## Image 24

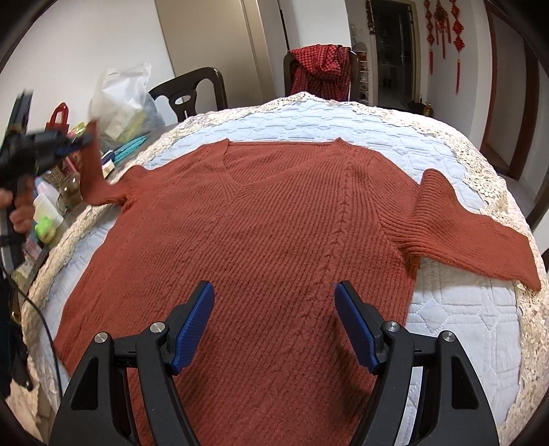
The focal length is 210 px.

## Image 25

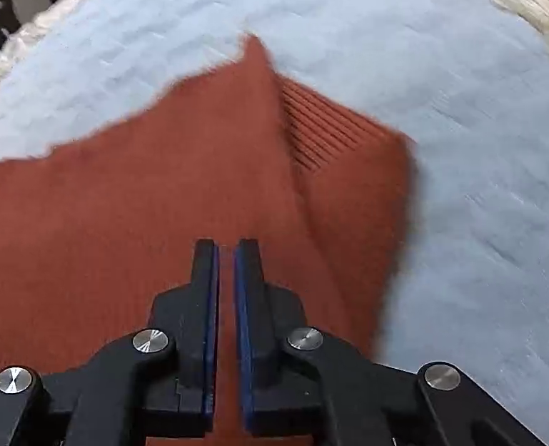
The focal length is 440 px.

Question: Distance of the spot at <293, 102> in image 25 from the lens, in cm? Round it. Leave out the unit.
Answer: 20

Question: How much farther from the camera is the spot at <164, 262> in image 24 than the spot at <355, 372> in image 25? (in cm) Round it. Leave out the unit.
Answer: 10

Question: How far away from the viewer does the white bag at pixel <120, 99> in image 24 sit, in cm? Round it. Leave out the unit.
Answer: 55

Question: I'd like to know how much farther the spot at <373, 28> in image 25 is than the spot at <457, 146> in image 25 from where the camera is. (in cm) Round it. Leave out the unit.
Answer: 6

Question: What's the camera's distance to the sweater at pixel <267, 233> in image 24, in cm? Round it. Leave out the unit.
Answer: 18

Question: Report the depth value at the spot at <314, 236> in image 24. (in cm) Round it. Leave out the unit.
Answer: 17

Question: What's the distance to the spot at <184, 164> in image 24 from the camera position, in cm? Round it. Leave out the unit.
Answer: 31

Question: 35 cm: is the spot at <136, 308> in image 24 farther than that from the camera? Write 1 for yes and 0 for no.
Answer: 0

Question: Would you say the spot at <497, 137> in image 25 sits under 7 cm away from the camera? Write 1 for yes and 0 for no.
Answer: 0

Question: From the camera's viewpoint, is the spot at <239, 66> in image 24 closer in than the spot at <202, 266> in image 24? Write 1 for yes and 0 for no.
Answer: 0

